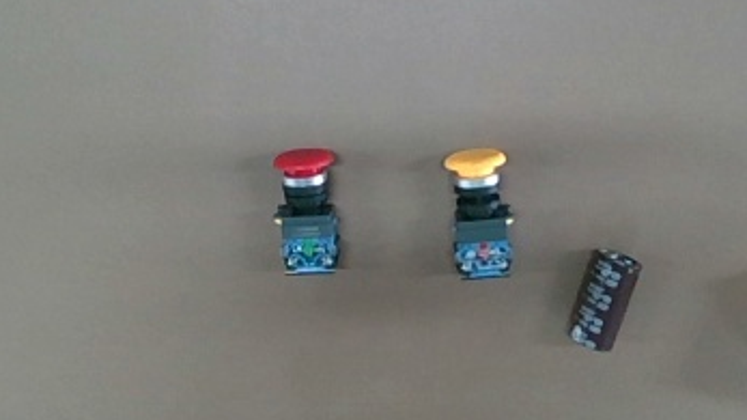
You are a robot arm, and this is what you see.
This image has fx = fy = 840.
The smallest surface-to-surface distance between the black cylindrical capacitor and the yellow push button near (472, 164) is 3.6 inches.
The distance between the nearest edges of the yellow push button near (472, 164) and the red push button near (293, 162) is 2.8 inches.
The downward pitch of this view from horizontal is 75 degrees.
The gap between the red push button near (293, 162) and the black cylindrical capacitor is 7.1 inches.
